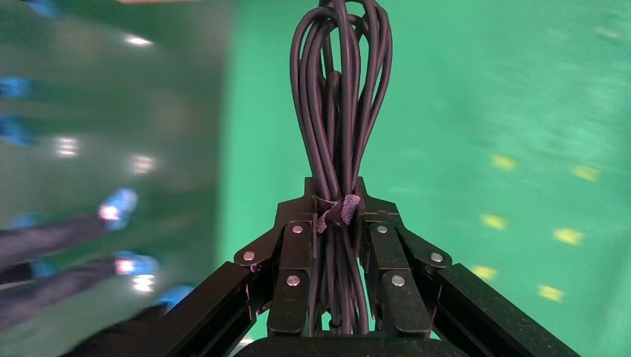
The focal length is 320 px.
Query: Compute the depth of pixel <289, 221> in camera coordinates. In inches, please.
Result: 5.2 inches
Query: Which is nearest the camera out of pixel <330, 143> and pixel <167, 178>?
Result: pixel <330, 143>
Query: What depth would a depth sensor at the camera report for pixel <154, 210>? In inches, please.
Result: 57.1 inches
